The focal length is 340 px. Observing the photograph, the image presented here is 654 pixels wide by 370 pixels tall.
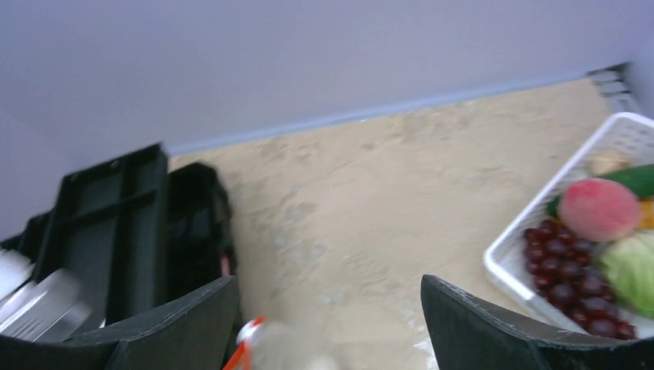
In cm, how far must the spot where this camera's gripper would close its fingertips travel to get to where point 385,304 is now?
36.0

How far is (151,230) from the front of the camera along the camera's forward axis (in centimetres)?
42.7

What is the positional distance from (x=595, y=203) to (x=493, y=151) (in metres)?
0.21

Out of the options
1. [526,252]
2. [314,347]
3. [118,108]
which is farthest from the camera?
[118,108]

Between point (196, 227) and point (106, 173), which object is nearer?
point (106, 173)

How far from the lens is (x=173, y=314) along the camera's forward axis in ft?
0.29

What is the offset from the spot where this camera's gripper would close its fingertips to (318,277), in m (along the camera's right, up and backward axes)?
(-0.020, -0.100, -0.375)

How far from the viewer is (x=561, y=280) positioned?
37.9 cm

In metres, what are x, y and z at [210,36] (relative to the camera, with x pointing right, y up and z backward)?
(-0.201, 0.250, -0.544)

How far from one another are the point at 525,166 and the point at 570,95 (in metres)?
0.17

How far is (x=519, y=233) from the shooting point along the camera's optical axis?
0.44 m

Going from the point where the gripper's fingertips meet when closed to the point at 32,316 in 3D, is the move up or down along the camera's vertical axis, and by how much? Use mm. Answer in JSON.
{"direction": "down", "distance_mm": 23}

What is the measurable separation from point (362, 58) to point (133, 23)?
37.4 cm

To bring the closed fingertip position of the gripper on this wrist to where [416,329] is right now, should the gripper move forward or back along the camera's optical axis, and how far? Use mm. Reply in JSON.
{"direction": "forward", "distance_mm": 301}

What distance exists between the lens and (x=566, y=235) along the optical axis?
1.304 feet

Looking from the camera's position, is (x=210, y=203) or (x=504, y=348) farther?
(x=210, y=203)

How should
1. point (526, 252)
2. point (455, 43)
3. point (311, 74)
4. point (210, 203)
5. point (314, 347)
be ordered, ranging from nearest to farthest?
point (526, 252) < point (314, 347) < point (210, 203) < point (455, 43) < point (311, 74)

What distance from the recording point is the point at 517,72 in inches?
23.70

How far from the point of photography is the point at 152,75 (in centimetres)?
60.8

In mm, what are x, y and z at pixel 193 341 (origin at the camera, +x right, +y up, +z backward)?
(-40, -43, -95)

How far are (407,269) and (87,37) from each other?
633mm

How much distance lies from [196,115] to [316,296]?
44.6cm

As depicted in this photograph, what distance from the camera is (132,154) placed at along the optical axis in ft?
1.58

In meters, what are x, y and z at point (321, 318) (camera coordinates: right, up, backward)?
(-0.016, -0.188, -0.487)

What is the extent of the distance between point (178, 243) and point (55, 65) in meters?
0.39

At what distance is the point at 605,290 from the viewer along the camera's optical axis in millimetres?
353

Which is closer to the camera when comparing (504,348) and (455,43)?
(504,348)
